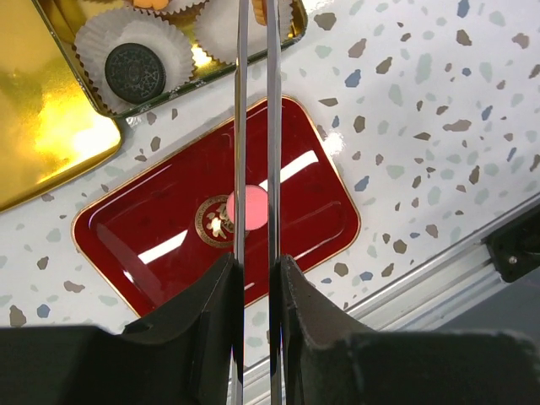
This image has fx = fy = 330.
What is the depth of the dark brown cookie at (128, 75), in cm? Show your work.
Real span ≈ 4.5 cm
Endpoints: (109, 85), (160, 59)
Span in pixels = √((160 - 109)² + (85 - 59)²) = 57 px
Distance from the camera = focal length × real span / span in pixels = 330 × 4.5 / 57 = 26.1 cm
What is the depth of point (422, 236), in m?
0.37
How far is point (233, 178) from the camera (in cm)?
31.5
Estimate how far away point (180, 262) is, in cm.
33.1
